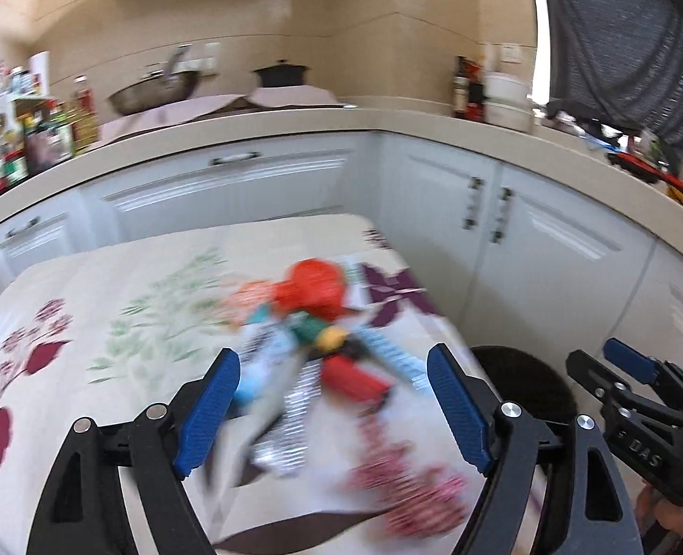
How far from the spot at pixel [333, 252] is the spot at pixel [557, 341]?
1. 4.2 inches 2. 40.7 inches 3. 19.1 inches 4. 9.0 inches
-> 3
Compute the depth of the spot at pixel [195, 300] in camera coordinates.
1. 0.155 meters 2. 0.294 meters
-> 2
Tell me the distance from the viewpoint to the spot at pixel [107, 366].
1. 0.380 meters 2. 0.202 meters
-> 2
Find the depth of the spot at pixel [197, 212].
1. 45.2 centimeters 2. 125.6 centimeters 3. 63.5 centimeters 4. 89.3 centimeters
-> 3
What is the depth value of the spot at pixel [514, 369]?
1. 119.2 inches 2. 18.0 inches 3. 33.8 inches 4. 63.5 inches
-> 2
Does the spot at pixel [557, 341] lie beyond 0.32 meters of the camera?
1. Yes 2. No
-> 1
